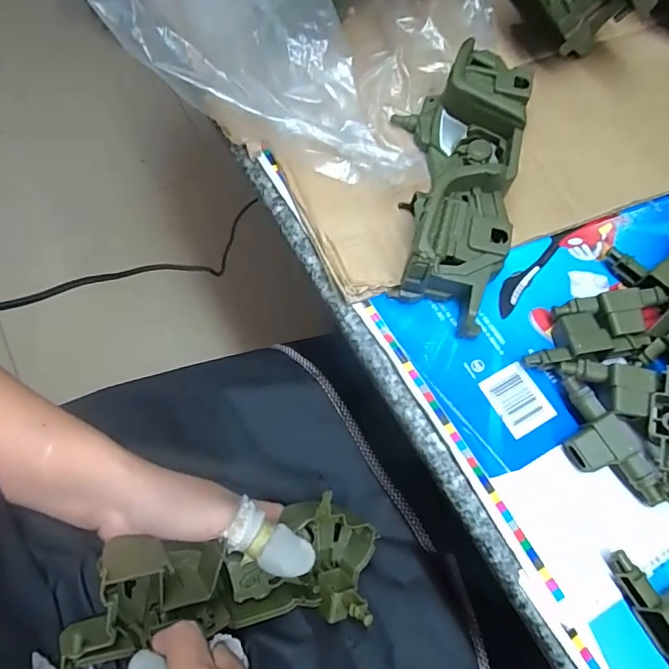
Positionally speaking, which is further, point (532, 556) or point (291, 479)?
point (291, 479)

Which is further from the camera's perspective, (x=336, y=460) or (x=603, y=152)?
(x=336, y=460)

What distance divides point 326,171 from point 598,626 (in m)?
0.264

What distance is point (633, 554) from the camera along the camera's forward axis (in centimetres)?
23.2

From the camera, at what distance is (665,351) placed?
10.03 inches

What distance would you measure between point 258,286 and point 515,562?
860 mm

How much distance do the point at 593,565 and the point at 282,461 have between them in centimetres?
20.8

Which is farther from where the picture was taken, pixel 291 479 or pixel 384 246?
pixel 291 479

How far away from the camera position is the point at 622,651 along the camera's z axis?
0.217 meters

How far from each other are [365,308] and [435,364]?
5.2 cm

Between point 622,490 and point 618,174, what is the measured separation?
19.4 centimetres

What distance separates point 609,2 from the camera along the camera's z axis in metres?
0.299

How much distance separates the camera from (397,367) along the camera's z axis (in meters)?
0.269

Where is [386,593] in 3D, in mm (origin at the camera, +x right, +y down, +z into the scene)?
(39, 193, 358)

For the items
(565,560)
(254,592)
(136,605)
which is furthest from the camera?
(254,592)

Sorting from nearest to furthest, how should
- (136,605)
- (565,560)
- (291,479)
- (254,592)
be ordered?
(565,560)
(136,605)
(254,592)
(291,479)

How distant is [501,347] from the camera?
0.271 m

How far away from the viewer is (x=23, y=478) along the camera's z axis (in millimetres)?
266

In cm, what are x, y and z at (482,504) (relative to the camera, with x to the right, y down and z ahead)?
(7.4, 8.5, 24.2)

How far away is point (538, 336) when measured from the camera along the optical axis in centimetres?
27.6

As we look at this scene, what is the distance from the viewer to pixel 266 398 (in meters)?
0.382

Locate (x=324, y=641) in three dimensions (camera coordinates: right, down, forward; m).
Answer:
(-0.007, 0.199, 0.313)

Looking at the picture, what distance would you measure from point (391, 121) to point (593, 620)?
0.300 meters
